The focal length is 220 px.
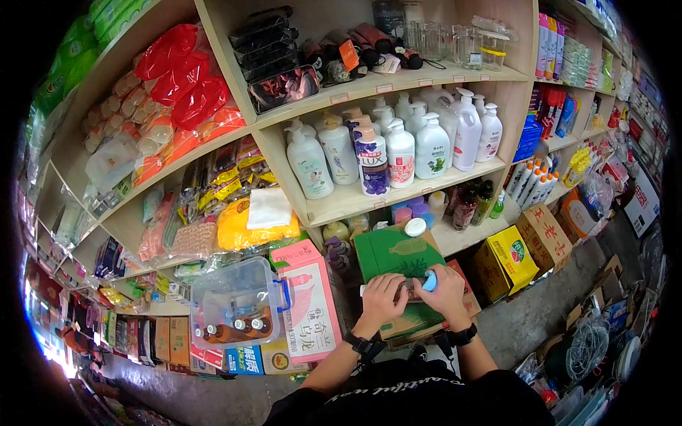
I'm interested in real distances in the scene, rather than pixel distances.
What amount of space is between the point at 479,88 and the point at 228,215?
1.102 metres

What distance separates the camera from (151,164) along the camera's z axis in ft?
1.292

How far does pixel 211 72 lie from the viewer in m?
0.323

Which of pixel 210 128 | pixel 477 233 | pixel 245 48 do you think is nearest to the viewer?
pixel 245 48

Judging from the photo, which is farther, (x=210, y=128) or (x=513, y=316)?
(x=513, y=316)

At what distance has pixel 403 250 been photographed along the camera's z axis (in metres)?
0.574

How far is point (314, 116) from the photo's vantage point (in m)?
0.678

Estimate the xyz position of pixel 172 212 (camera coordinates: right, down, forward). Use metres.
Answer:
(-0.729, 0.032, 0.717)

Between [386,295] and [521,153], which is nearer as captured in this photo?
[386,295]

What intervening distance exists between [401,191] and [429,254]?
22.9 cm

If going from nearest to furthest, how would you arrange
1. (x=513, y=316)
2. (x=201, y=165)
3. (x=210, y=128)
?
(x=210, y=128) < (x=201, y=165) < (x=513, y=316)

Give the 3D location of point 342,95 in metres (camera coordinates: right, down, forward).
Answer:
(-0.005, -0.222, 0.406)

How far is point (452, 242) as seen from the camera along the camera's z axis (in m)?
0.932

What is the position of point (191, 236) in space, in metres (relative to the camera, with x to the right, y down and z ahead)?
(-0.598, 0.125, 0.698)

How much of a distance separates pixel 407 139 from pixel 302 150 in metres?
0.305

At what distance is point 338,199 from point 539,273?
40.87 inches

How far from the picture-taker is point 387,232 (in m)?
0.615

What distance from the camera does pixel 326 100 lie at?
0.404 meters

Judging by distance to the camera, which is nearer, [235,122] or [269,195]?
[235,122]

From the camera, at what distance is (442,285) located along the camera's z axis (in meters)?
0.411

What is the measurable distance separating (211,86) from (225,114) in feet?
0.241

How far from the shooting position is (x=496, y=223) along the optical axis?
3.066ft

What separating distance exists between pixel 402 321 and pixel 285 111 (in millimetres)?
545
